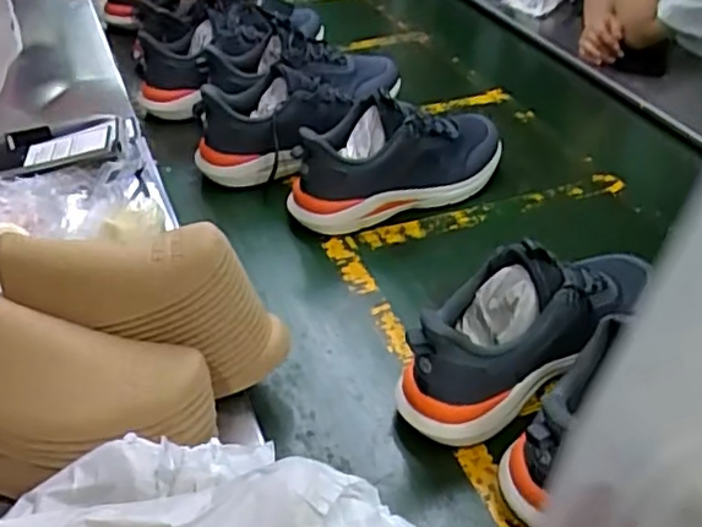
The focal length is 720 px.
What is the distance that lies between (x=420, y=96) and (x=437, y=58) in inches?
3.14

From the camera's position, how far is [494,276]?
677 mm

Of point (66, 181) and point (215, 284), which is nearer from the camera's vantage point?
point (215, 284)

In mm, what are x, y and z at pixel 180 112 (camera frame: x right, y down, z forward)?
(-275, -245, 1170)

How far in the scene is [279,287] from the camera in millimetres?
870

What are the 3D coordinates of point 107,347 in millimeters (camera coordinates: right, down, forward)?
(-195, 67, 579)

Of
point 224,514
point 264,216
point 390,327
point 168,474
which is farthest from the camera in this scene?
point 264,216

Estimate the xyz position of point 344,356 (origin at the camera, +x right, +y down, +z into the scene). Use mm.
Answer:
(-6, 98, 765)

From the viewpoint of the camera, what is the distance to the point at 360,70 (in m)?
1.192

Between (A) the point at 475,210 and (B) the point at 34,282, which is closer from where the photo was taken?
(B) the point at 34,282

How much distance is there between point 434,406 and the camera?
644mm

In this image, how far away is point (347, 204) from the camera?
3.005 ft

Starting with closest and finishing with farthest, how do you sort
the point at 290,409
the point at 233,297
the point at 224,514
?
1. the point at 224,514
2. the point at 233,297
3. the point at 290,409

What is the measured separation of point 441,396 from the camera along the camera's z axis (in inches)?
24.88

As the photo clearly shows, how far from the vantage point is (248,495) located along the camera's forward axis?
0.352 metres

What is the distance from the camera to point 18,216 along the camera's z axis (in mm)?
802

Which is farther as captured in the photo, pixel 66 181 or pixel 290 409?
pixel 66 181

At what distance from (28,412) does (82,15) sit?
4.039 ft

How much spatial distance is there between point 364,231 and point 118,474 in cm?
55.0

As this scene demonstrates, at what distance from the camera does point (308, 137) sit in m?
0.876

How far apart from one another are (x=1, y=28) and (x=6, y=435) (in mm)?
716

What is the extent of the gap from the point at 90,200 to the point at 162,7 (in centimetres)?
65.7

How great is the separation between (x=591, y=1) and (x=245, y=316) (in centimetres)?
124.8
